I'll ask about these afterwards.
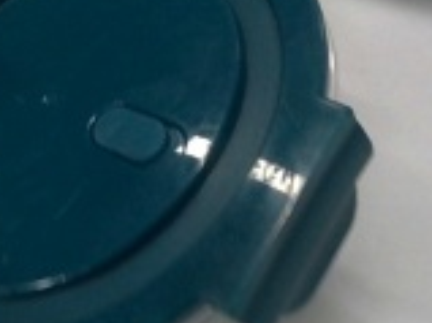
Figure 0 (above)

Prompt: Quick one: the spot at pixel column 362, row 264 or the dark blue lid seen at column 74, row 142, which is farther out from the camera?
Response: The spot at pixel column 362, row 264.

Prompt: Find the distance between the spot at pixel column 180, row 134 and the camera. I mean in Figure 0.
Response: 5 inches.

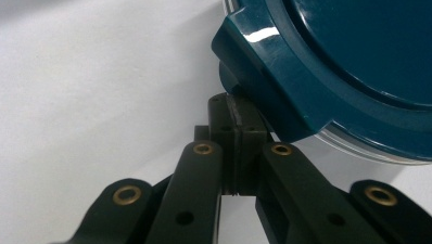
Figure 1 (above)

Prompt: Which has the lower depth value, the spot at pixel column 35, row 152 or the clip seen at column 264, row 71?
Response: The clip seen at column 264, row 71.

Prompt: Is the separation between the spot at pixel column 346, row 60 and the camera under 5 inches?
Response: Yes.

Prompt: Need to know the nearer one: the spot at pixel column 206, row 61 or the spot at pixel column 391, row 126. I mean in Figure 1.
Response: The spot at pixel column 391, row 126.

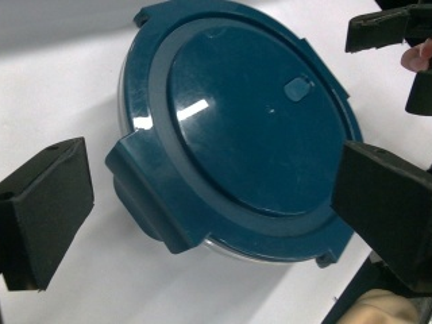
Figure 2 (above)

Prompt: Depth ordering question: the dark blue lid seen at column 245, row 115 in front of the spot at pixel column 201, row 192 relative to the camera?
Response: No.

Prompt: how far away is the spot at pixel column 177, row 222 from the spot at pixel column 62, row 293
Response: 3 inches.

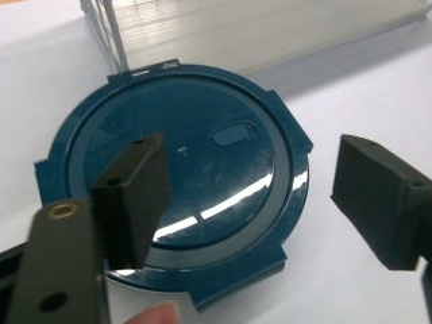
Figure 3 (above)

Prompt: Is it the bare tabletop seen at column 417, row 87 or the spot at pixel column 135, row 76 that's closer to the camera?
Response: The spot at pixel column 135, row 76.

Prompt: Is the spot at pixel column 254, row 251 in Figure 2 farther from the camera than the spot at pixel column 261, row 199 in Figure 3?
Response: No.

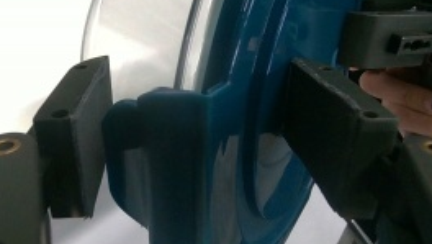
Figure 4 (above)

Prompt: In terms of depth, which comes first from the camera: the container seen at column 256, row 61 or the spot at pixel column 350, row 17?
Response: The container seen at column 256, row 61.

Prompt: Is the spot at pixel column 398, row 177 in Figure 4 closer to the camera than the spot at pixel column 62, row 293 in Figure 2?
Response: Yes.

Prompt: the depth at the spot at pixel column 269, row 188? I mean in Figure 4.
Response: 5 inches.

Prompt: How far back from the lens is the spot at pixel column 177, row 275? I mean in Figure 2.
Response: 7 inches.

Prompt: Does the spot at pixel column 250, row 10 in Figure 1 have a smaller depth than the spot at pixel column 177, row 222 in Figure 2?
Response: Yes.

